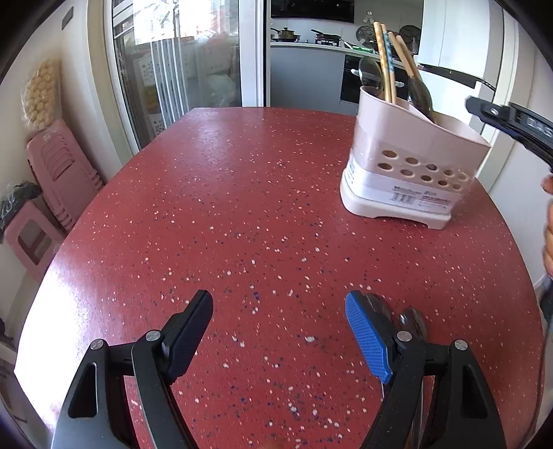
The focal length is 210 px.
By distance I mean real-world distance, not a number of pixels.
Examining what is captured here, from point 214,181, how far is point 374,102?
0.216 metres

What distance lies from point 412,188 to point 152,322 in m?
0.282

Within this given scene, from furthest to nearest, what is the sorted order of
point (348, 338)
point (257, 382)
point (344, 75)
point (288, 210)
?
point (344, 75), point (288, 210), point (348, 338), point (257, 382)

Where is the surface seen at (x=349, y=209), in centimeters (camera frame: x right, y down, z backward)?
(8.1, -3.1, -23.3)

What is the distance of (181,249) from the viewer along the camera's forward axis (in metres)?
0.200

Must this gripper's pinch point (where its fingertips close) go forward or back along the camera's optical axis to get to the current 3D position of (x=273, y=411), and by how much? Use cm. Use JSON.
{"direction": "back", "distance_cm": 1.9}

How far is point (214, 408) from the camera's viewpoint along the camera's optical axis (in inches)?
4.37

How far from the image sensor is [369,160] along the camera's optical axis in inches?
7.20

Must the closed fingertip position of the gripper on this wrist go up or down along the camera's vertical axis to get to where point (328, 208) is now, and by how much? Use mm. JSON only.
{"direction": "up", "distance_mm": 67}

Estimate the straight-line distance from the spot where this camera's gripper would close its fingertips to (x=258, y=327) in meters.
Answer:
0.046

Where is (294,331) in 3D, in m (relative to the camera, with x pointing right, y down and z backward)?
(0.012, 0.073, -0.152)

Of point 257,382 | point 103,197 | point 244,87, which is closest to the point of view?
point 257,382

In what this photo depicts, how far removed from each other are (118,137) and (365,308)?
1150 millimetres

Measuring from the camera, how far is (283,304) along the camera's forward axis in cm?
16.7

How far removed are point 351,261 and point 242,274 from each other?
10.2 cm

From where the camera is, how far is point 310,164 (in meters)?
0.299

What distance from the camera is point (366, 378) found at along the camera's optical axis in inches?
4.94

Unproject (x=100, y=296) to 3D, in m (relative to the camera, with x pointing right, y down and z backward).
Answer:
(-0.187, 0.063, -0.158)

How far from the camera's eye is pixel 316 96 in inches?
63.59

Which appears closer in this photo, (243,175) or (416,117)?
(416,117)

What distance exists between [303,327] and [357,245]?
10.1cm

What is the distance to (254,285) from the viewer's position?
17.8 centimetres

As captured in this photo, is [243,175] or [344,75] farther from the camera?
[344,75]

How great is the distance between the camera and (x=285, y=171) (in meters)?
0.286

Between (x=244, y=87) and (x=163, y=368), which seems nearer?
(x=163, y=368)

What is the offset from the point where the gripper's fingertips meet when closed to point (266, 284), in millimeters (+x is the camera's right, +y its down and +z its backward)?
(-10, 6, -48)

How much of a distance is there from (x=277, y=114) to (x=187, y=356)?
1.676ft
